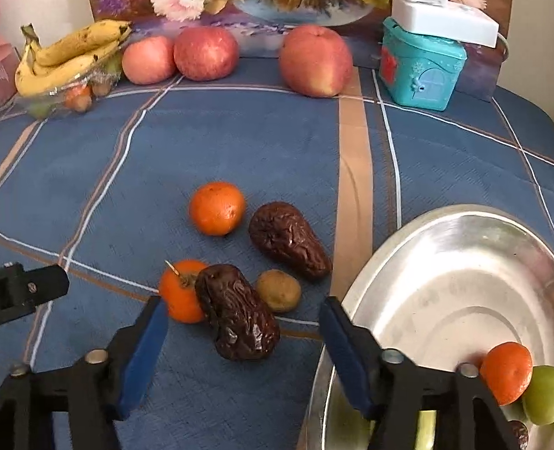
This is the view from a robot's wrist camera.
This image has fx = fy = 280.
(1) Who is nearer to the camera, the teal box at (418,68) or the small brown fruit at (278,289)? Tell me briefly.
Solution: The small brown fruit is closer.
(2) Find the distance between the metal plate at (448,275) and the camera. Report lengths in inches. Tell me briefly.
Solution: The metal plate at (448,275) sits about 6.4 in away.
(3) depth of the dark wrinkled date at (237,318)
Report lengths in inches. Tell me briefly.
Solution: Looks like 4.7 in.
(4) How far back from the lens is the spot at (172,409)? Report lengths in inches. Tell me briefly.
Solution: It's about 4.9 in away.
